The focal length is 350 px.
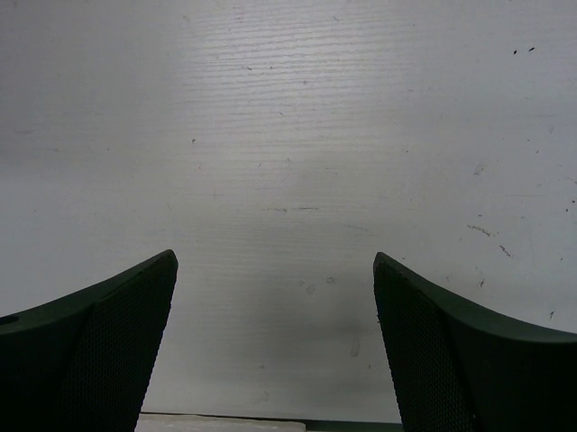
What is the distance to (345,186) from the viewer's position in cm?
23.2

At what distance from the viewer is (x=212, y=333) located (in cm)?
25.4

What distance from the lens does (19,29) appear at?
234 mm

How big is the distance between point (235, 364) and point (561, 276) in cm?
23.0

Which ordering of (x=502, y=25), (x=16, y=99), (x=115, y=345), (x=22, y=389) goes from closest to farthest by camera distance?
(x=22, y=389) < (x=115, y=345) < (x=502, y=25) < (x=16, y=99)

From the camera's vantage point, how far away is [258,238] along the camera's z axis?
0.793ft

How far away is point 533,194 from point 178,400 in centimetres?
28.8

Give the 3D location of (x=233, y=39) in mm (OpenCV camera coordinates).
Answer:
(-35, -117, 225)

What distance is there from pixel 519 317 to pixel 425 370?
0.189m

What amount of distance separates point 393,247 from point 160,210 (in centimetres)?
16.1

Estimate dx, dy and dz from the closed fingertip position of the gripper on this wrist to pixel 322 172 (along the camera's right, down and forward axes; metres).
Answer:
(0.028, -0.049, 0.083)

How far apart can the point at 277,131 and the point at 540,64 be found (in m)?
0.166

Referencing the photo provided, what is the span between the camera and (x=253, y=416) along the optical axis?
26.2 cm

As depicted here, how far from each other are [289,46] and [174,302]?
0.192 m

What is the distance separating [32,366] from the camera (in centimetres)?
6.7

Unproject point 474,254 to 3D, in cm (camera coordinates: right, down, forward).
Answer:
(12.3, 2.2, 23.2)

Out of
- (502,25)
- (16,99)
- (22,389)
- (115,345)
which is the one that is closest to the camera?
(22,389)

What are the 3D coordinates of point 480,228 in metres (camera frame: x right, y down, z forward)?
(0.125, 0.004, 0.229)

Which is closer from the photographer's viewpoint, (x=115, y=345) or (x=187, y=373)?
(x=115, y=345)

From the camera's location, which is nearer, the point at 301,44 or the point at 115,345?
the point at 115,345

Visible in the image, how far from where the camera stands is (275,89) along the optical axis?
0.745 ft

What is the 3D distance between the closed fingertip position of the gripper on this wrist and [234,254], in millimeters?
100

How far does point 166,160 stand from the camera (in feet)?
0.785

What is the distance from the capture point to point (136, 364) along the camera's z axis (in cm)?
11.1

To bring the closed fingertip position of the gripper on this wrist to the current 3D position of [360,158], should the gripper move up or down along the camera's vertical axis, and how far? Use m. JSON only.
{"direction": "up", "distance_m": 0.057}

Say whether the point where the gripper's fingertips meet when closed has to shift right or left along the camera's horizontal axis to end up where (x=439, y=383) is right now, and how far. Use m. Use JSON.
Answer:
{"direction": "right", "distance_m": 0.042}
